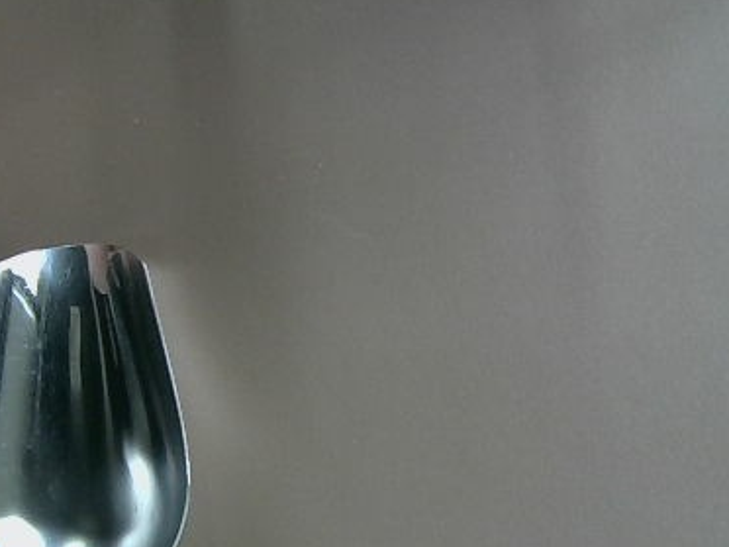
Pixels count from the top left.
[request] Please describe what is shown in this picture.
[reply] A shiny, curved metal object resembling a scoop extends into the lower left of the view, in front of a plain grey surface that is otherwise empty.
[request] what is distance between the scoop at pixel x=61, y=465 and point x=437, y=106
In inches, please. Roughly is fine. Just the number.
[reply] 8
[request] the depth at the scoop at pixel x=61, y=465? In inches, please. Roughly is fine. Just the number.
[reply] 13
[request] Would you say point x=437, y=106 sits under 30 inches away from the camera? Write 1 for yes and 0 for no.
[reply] 1
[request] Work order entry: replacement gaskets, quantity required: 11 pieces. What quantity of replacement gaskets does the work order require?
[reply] The work order requires 11 pieces.
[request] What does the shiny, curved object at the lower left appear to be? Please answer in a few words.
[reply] A metal scoop
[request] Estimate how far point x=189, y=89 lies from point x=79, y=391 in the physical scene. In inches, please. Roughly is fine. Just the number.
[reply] 5
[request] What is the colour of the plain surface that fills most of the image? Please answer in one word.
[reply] Grey
